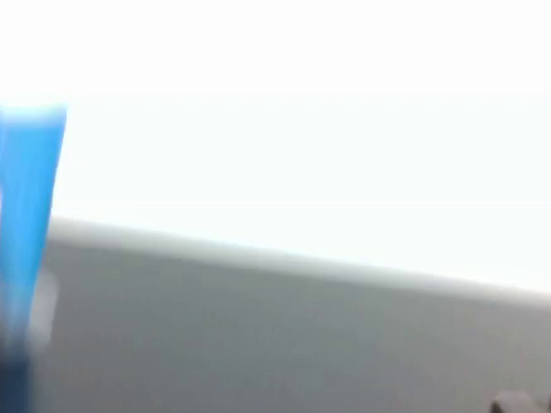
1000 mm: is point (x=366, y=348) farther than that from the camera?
No
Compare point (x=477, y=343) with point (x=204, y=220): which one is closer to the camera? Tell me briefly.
Point (x=477, y=343) is nearer the lens.
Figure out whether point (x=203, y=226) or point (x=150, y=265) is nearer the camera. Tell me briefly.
The closer one is point (x=150, y=265).
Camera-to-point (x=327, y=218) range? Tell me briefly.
Approximately 673 mm.
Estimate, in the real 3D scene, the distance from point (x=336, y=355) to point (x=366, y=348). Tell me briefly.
Straight line: 29 mm.
